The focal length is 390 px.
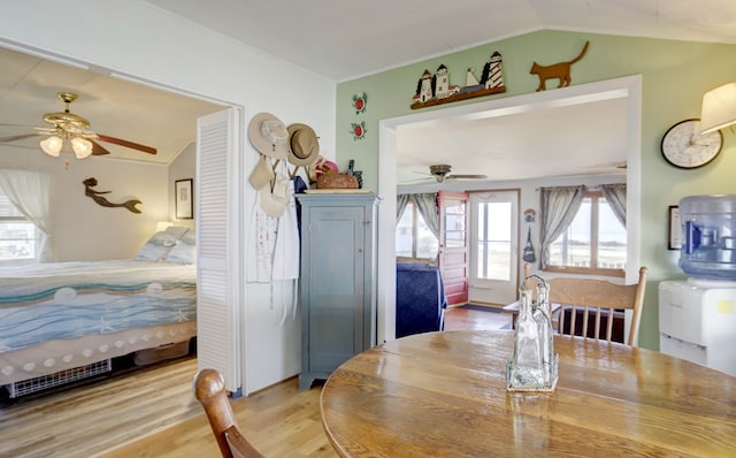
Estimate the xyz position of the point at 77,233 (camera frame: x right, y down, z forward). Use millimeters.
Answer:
(-3596, 50, 4789)

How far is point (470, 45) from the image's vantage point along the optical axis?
2.60 m

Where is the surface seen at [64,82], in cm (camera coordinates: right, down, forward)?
(-249, -120, 317)

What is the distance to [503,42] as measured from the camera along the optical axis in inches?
98.2

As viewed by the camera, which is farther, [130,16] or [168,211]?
[168,211]

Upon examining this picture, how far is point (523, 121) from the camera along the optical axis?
11.3 ft

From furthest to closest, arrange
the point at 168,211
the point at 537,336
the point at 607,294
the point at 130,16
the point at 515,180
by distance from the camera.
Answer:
1. the point at 515,180
2. the point at 168,211
3. the point at 130,16
4. the point at 607,294
5. the point at 537,336

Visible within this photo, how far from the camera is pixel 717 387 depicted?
101cm

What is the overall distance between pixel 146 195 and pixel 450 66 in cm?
451

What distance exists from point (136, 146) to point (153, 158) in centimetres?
184

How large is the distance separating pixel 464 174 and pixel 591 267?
2.62 m

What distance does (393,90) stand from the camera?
302cm

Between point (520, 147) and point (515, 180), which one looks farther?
point (515, 180)

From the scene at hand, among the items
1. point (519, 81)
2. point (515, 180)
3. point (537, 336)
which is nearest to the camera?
point (537, 336)

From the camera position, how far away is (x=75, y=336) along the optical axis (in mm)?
2768

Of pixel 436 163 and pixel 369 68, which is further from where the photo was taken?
pixel 436 163

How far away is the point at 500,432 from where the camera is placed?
0.80 m

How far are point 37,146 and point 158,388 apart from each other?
3.47 m

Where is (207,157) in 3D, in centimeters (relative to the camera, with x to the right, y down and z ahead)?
(-117, -53, 283)

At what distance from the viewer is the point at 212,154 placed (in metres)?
2.80

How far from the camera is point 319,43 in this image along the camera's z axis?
260 cm

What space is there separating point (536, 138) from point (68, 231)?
556cm

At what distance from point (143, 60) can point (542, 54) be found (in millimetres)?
2317
